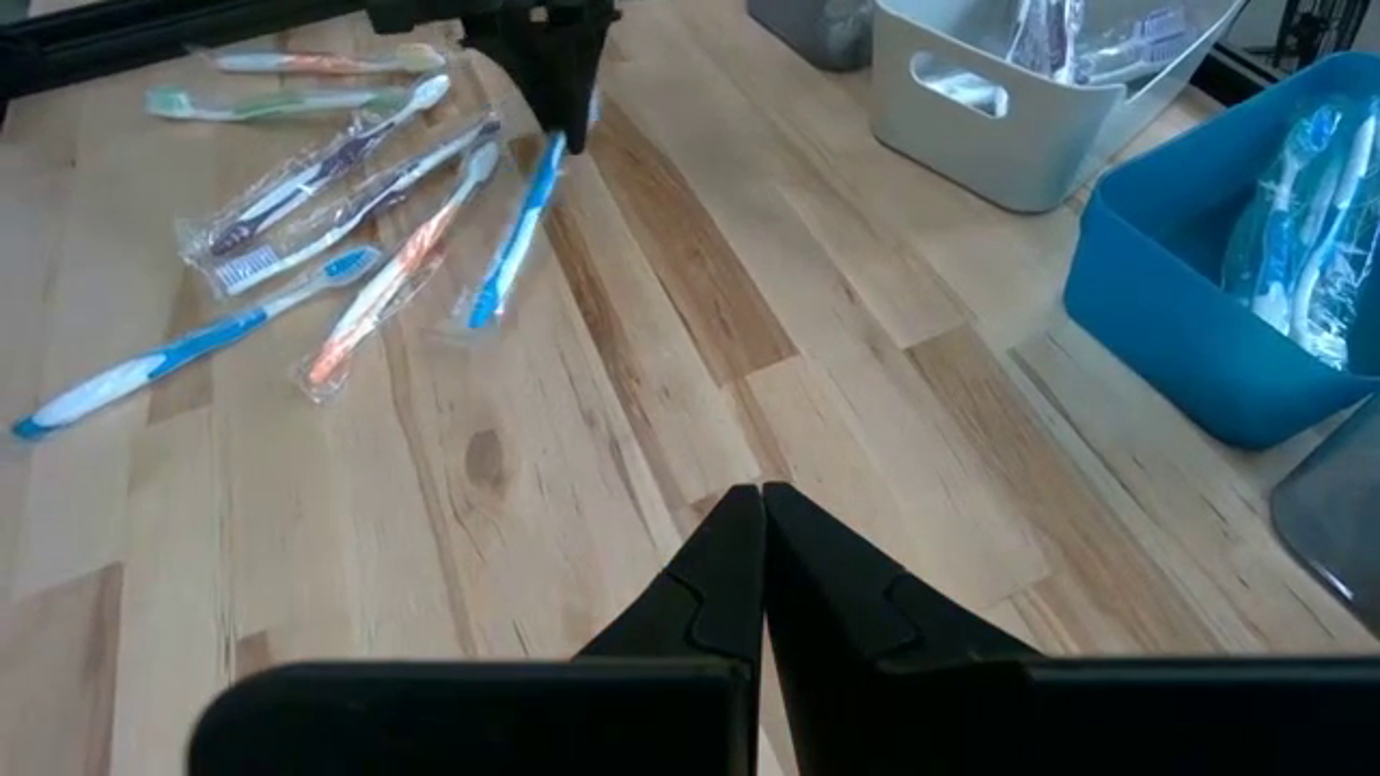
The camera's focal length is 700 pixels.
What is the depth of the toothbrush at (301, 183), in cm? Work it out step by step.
Physical span ≈ 18.7 cm
Edges: (210, 252), (448, 75)
Apparent span = sqrt((448 - 210)^2 + (252 - 75)^2) = 297 px
Depth = focal length * physical span / apparent span = 700 * 18.7 / 297 = 44.1 cm
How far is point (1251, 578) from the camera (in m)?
0.263
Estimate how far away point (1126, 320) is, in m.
0.305
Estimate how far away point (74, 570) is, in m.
0.290
